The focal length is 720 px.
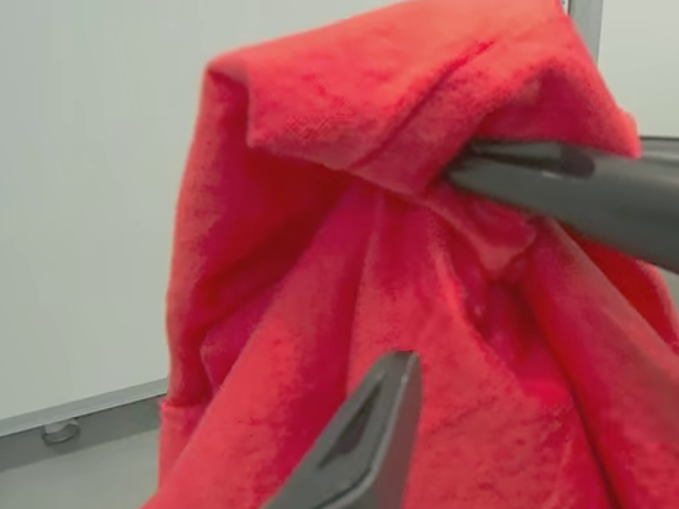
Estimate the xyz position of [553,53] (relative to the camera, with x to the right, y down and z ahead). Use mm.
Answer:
(35, -34, 119)

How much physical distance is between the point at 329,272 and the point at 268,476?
4.3 centimetres

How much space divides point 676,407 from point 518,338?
0.036 metres

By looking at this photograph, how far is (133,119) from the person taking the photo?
0.740 m

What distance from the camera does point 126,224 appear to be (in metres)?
0.780

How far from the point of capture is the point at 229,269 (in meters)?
0.150

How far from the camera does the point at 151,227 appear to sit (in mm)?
786

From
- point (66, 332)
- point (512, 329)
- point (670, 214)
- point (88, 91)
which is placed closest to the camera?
point (670, 214)

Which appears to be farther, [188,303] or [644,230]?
[188,303]

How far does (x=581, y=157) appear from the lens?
0.404 ft

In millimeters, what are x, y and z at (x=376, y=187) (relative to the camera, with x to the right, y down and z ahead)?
(8, -13, 142)

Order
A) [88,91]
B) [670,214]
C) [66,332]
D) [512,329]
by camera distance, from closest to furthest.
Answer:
[670,214] < [512,329] < [88,91] < [66,332]

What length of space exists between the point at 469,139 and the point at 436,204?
1.3 cm

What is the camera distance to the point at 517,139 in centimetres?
12.8

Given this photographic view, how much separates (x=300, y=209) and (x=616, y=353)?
0.224 ft

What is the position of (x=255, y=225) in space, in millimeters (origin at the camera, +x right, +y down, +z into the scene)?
(-14, -5, 144)

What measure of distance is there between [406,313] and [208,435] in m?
0.049

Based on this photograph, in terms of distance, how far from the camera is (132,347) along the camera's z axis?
0.836m

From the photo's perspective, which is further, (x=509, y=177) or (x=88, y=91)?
(x=88, y=91)

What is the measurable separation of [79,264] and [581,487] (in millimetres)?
708

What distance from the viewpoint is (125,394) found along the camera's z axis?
0.858m

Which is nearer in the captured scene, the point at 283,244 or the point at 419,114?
the point at 419,114

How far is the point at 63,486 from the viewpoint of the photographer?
2.780 feet
